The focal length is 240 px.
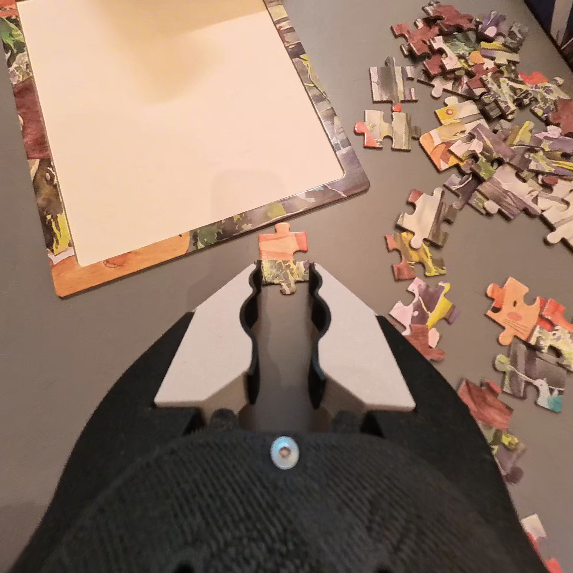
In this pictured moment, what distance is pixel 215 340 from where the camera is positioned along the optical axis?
0.082m

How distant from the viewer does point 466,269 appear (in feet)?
0.520

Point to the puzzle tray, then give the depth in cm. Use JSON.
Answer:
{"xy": [124, 272], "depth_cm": 15.4}

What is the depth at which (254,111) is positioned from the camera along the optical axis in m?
0.179

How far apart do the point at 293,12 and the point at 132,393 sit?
291 mm

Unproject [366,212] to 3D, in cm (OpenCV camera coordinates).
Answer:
(5.5, -5.1, 16.5)

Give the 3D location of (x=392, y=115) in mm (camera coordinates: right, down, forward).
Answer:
(79, -128, 180)

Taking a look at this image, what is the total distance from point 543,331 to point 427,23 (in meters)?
0.251

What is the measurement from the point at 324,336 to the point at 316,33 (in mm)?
248

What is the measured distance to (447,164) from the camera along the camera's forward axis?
6.74 inches

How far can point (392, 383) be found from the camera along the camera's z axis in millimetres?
68

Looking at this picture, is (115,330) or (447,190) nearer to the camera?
(115,330)

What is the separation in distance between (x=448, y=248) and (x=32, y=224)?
27.8 cm

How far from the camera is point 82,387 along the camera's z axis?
141mm

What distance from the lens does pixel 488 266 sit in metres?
0.159

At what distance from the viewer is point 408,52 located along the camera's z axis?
191mm

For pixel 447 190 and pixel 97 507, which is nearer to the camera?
pixel 97 507

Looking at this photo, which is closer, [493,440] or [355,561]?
[355,561]
